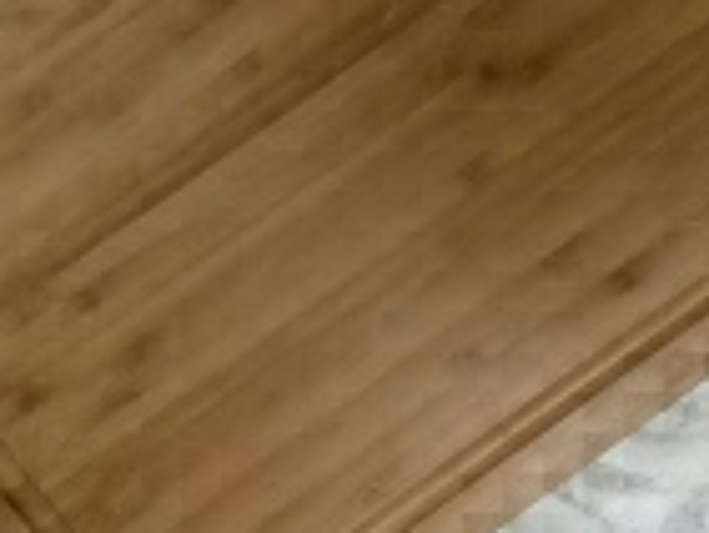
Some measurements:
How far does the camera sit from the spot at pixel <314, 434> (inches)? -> 17.8 in
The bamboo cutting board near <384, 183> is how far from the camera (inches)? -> 17.9 in
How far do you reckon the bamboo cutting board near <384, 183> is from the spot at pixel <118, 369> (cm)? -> 9.5 cm
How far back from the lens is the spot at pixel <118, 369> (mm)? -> 461 mm
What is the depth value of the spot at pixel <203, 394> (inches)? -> 18.0 in
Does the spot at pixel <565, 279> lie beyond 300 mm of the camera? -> Yes
